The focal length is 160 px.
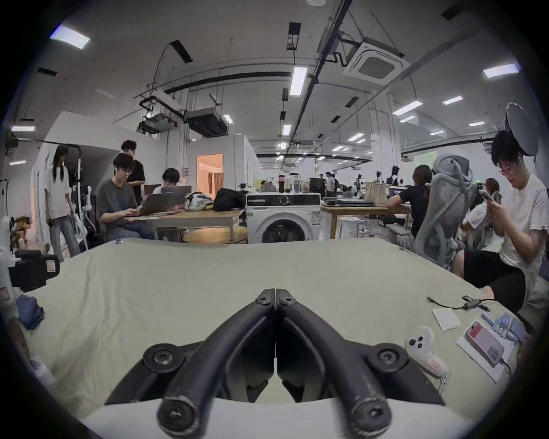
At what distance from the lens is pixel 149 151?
13.622 feet

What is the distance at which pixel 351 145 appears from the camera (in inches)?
285.56

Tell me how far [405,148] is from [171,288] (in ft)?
32.059

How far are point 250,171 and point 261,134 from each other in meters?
2.342

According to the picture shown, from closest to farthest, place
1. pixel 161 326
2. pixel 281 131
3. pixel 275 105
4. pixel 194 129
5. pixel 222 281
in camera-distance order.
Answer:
1. pixel 161 326
2. pixel 222 281
3. pixel 194 129
4. pixel 275 105
5. pixel 281 131

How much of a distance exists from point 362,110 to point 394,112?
7.569 feet

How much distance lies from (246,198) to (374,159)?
6.355 m

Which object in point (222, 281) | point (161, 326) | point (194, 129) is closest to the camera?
point (161, 326)

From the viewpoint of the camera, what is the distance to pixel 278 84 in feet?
16.105

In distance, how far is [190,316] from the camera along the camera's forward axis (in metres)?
0.328

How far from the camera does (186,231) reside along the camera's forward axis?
171.3 centimetres

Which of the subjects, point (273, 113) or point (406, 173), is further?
point (273, 113)

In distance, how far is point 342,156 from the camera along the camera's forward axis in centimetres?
728.8

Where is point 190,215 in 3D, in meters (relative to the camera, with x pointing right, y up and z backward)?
(-0.582, 0.026, -1.027)

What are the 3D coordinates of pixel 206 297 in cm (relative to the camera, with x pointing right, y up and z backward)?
(-20.0, -22.9, -42.1)

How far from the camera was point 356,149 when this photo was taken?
7.359m

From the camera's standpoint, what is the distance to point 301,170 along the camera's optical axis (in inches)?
301.34

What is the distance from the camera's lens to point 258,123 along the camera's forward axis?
7.157 meters

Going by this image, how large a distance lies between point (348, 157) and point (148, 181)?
872.4 centimetres

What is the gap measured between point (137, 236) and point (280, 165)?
752.8 centimetres

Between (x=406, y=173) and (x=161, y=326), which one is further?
(x=406, y=173)

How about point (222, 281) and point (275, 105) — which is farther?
point (275, 105)

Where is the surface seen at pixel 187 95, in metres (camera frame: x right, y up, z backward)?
(-3.148, 4.486, -4.199)
